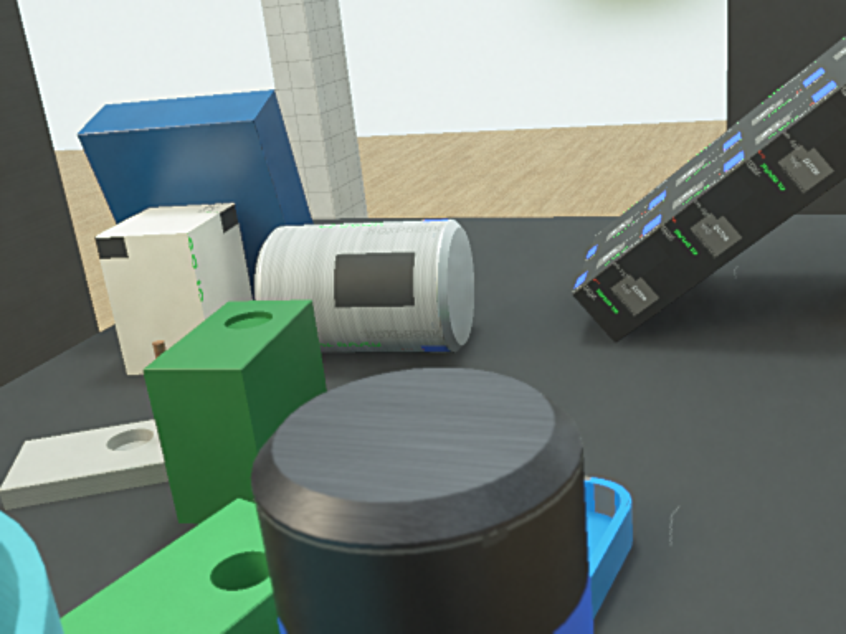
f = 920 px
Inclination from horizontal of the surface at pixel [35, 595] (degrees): 0°
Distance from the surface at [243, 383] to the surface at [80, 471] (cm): 11.6cm
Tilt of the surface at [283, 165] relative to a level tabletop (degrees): 90°
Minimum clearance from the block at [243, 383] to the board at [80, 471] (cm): 0.7cm
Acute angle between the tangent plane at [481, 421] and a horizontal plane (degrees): 0°
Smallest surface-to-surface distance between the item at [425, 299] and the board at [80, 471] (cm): 7.0cm
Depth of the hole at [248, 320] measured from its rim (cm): 0.3cm
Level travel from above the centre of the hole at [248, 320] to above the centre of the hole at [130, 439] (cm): 7.3cm
